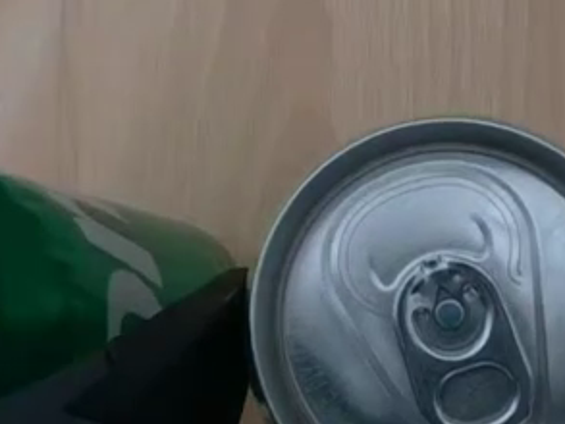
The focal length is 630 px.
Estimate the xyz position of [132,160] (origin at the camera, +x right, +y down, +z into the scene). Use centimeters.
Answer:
(-5.5, -1.9, 24.5)

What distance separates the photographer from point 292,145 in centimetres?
23.0

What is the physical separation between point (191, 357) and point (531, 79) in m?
0.175

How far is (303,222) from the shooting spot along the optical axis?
9.4cm

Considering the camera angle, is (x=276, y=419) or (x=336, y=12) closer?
(x=276, y=419)

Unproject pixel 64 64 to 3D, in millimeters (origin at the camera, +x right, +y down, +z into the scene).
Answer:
(-82, -57, 254)

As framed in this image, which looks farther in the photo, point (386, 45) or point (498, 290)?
point (386, 45)

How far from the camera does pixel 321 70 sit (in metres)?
0.230

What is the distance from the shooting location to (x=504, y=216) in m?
0.086

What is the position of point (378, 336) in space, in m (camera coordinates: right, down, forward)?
(0.014, 0.018, 0.089)

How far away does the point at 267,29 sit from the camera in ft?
0.779

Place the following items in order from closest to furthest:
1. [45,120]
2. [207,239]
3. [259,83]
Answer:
[207,239] → [259,83] → [45,120]

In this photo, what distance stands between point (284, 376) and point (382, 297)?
0.73 inches

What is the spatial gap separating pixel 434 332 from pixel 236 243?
0.489ft

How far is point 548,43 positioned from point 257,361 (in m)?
0.172

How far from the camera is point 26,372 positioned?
108mm

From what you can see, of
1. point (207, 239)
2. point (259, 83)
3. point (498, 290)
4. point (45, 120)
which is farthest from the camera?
point (45, 120)

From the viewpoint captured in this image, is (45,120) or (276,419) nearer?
(276,419)

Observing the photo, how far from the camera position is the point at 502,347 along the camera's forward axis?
84mm

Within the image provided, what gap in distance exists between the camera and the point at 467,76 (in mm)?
215

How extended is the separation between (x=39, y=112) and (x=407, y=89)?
17.2cm

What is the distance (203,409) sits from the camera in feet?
0.277
